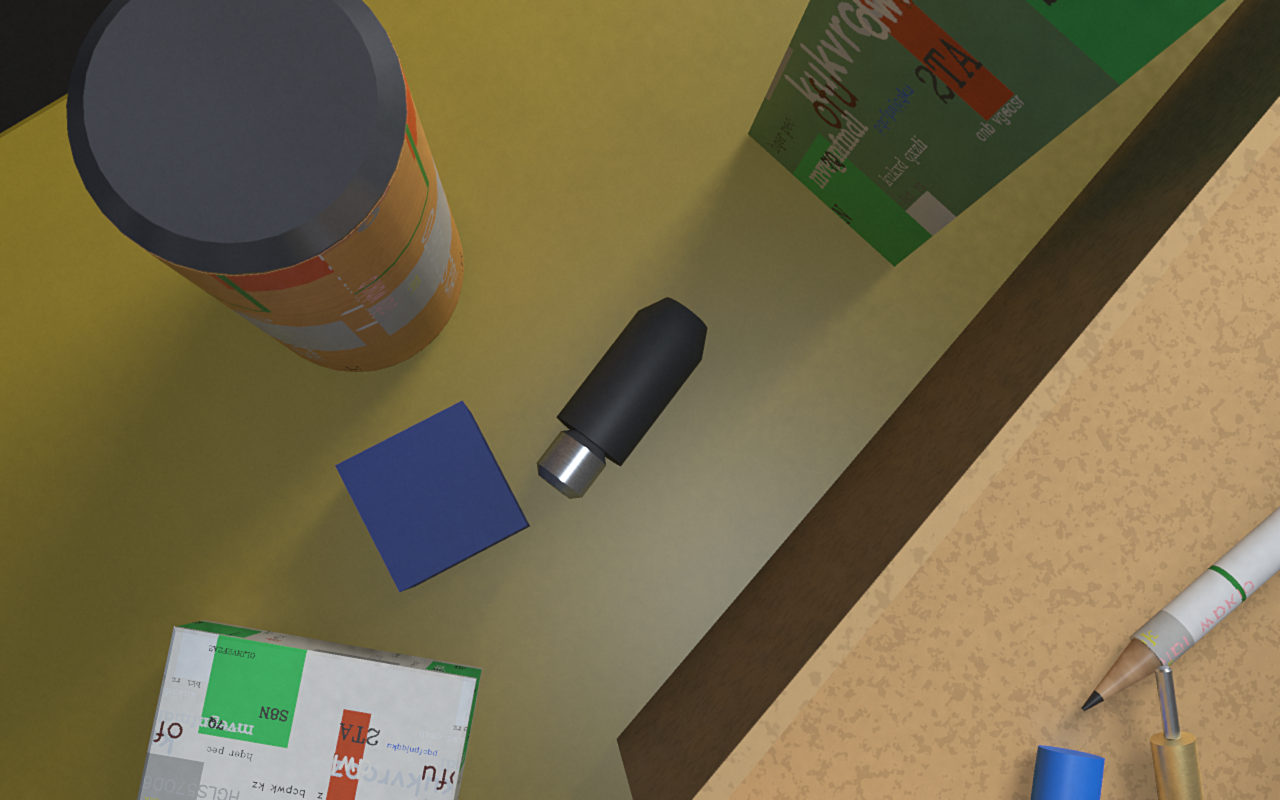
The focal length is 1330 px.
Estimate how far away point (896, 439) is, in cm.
30.8
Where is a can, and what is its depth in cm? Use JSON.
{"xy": [272, 168], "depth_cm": 20.6}
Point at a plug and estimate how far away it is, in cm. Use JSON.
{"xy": [624, 395], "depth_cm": 32.0}
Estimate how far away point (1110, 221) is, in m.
0.282
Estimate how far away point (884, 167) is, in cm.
30.0
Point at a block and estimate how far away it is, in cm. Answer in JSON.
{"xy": [432, 496], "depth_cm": 30.3}
